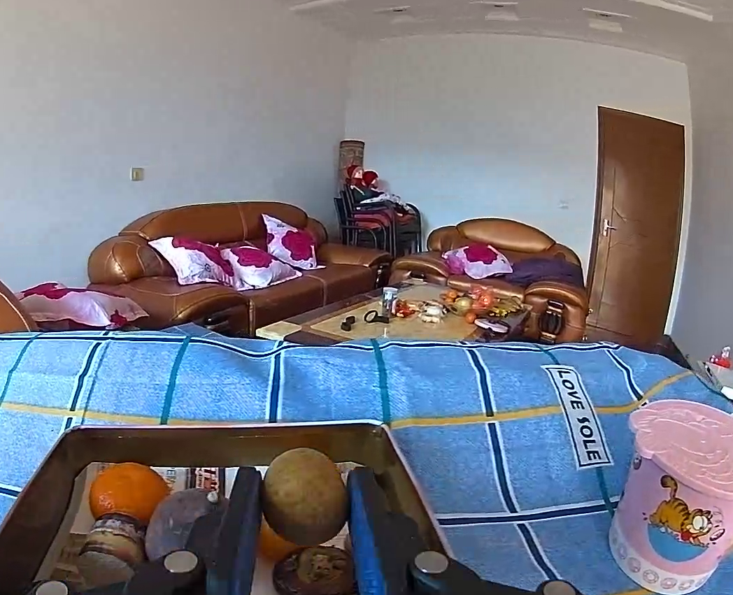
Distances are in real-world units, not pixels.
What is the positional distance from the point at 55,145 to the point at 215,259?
1195 millimetres

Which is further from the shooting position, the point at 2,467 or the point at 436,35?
the point at 436,35

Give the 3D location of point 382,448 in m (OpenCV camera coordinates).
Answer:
(0.011, 0.091, 0.249)

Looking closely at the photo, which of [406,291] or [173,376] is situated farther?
[406,291]

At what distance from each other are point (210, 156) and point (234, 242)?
0.744m

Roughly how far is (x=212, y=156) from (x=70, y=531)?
316.2 cm

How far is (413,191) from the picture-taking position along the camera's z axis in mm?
4263

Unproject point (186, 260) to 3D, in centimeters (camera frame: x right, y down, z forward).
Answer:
(-92.8, -21.5, 210.7)

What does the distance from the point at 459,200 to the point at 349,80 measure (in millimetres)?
1804

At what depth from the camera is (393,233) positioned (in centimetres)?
382.8

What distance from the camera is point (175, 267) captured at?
209.5 centimetres

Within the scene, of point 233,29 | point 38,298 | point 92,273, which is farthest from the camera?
point 233,29

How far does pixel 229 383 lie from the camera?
0.292 metres

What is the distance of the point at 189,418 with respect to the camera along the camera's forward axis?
0.271 metres

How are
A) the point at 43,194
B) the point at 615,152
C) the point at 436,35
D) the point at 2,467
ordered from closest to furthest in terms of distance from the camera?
the point at 2,467
the point at 43,194
the point at 615,152
the point at 436,35

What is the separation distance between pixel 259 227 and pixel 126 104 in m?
1.303

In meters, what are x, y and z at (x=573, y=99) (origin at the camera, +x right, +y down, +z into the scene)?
(2.022, -1.951, 3.485)

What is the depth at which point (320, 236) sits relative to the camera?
3.649 m

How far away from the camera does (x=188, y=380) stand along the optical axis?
290 mm

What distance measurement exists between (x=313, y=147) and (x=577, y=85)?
8.795 ft

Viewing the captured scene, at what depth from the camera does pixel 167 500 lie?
168mm

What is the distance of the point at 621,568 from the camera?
185 mm

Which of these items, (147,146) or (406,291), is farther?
(147,146)
